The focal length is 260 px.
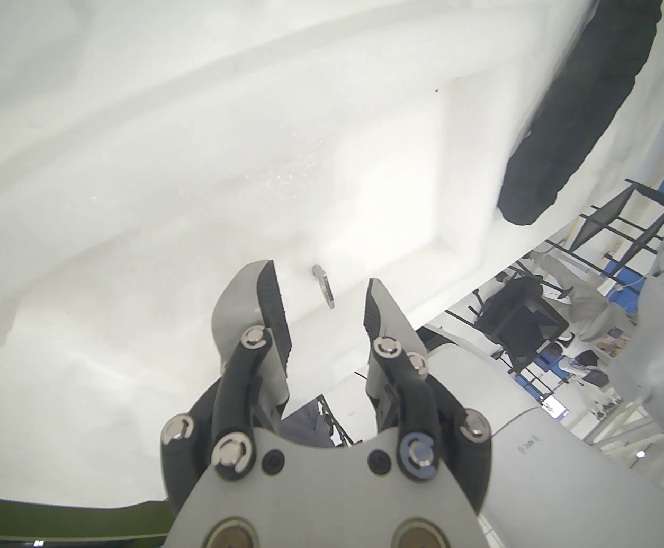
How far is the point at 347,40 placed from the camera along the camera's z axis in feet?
0.347

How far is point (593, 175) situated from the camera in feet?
1.041

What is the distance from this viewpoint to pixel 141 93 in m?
0.086

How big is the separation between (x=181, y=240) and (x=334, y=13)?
0.119 m

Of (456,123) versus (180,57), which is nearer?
(180,57)

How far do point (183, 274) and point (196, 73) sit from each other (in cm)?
8.8

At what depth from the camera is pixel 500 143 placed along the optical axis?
19.0cm

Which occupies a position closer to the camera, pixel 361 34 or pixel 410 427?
pixel 410 427

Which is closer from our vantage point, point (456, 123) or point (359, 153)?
point (359, 153)

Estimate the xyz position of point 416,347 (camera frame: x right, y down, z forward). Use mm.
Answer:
(32, 28, 96)

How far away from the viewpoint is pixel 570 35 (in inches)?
6.43

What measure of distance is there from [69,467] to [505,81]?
0.416 m

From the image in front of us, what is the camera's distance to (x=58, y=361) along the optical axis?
0.117 meters

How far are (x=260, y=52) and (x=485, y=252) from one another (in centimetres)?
30.8

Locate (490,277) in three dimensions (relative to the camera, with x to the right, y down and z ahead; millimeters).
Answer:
(224, 5, 360)

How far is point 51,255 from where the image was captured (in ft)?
0.318

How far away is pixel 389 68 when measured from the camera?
120mm
